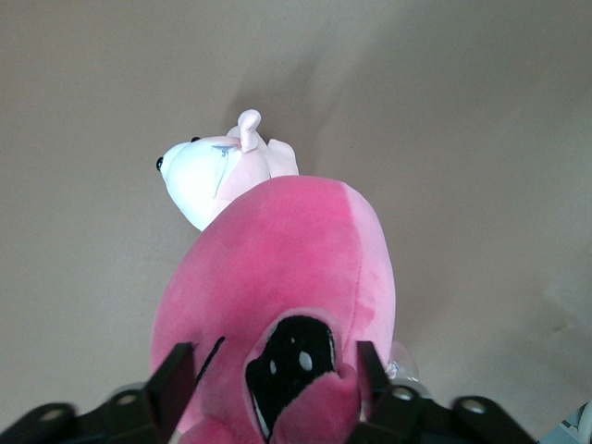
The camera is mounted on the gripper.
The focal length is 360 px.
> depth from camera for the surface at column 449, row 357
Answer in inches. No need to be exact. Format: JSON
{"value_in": 24}
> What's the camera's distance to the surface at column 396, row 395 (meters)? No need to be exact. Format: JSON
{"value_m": 0.11}
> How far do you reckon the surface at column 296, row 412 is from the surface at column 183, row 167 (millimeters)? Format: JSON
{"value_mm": 274}
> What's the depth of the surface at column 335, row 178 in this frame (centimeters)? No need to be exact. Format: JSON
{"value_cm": 51}
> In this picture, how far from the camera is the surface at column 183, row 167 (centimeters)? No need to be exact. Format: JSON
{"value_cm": 35}
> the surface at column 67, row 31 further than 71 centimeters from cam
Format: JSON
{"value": false}
